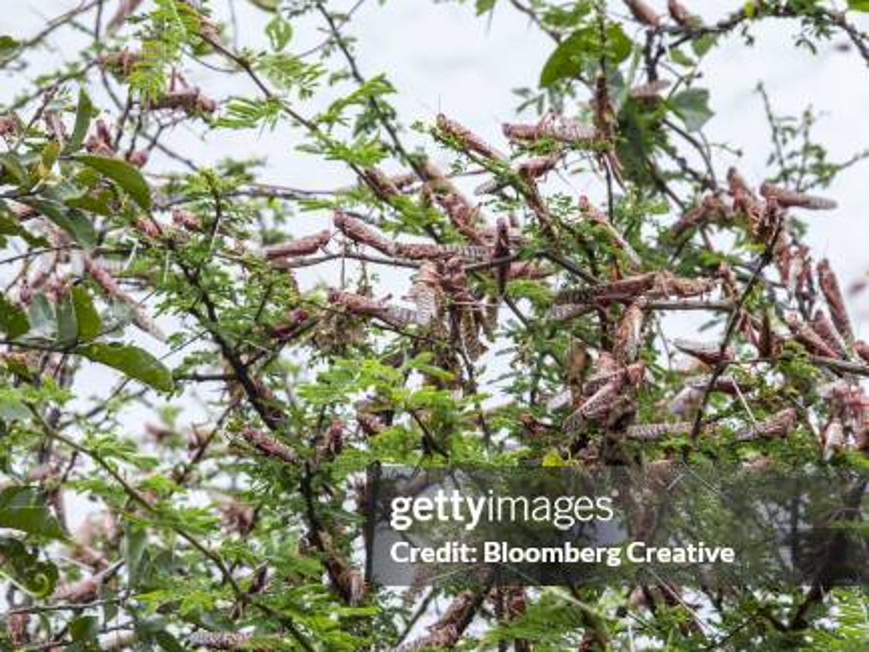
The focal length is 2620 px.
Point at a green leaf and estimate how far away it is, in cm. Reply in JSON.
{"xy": [131, 365], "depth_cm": 126.5}
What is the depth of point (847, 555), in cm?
138.6
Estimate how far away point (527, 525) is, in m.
1.407
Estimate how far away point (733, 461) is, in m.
1.446
